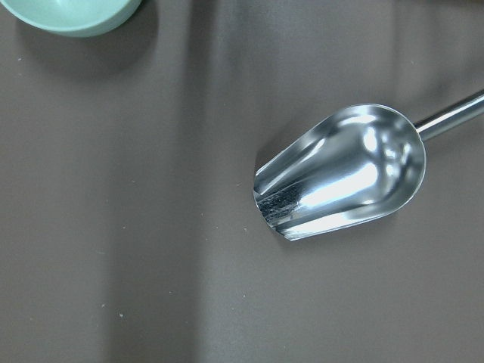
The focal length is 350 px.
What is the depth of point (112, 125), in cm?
33.1
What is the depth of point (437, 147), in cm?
33.0
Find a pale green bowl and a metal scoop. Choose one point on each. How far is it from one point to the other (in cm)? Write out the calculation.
Pale green bowl: pixel (69, 18), depth ≈ 32.4 cm
Metal scoop: pixel (355, 168), depth ≈ 30.4 cm
Gap across the image ≈ 29.4 cm
Depth gap = 32.4 - 30.4 = 2.0 cm
Straight-line distance = √(gap across the image² + depth gap²) = √(29.4² + 2.0²) = 29.5 cm
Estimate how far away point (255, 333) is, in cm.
33.1
